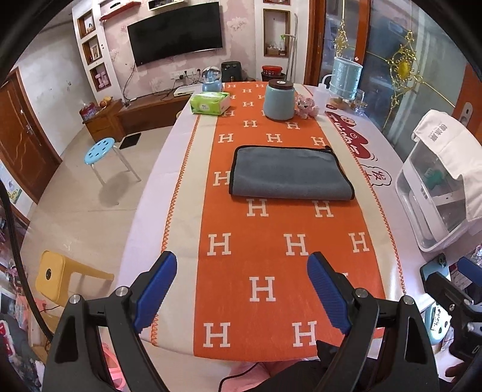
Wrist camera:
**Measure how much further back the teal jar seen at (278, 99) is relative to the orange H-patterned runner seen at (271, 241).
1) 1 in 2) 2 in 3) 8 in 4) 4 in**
3

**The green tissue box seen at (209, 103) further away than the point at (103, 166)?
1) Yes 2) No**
2

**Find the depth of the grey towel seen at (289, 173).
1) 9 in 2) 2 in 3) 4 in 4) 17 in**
4

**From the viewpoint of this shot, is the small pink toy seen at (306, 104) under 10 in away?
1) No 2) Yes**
1

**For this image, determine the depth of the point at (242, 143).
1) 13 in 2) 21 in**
2

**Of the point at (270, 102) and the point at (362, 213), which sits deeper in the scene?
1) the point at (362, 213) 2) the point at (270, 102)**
2

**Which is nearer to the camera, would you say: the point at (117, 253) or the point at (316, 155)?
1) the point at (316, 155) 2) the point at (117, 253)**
1

